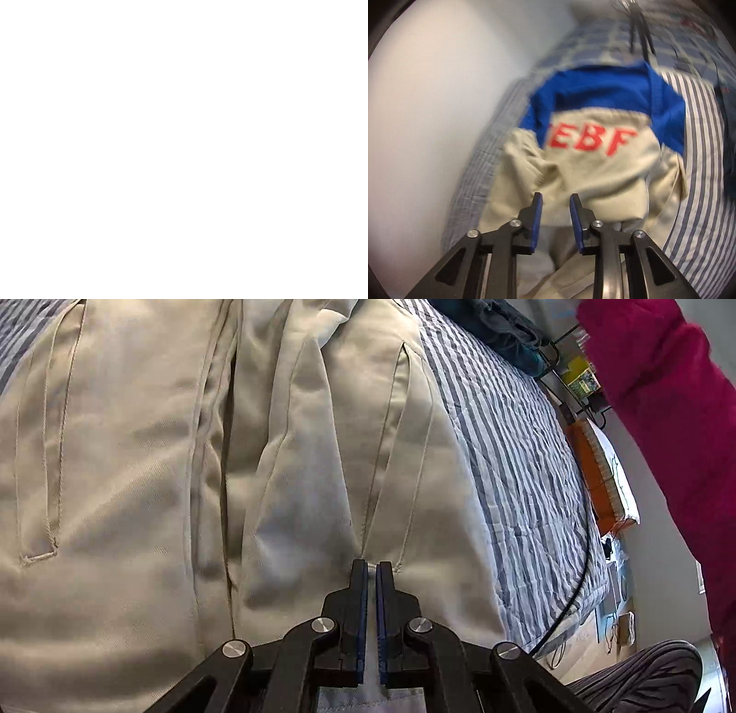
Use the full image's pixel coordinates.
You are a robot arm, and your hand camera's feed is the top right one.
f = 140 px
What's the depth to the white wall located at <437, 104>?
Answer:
28.0 cm.
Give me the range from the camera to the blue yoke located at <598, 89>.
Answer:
Roughly 23.8 cm.
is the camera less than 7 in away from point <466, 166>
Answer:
no
